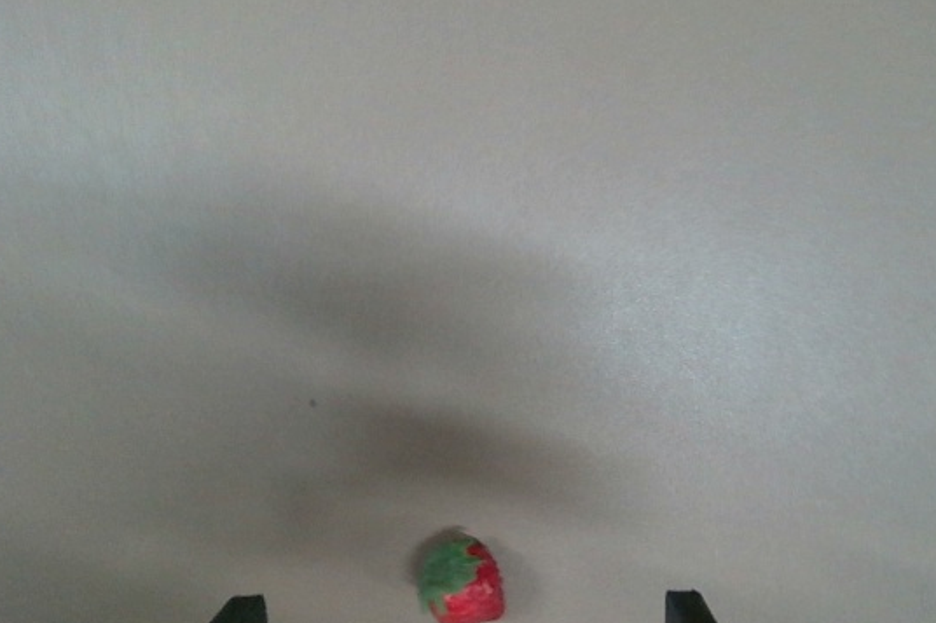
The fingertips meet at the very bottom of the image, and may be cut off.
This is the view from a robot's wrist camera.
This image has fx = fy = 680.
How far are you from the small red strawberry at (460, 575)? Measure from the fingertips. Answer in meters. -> 0.087 m.
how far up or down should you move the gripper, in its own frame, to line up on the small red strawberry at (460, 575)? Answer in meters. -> Down by 0.029 m.
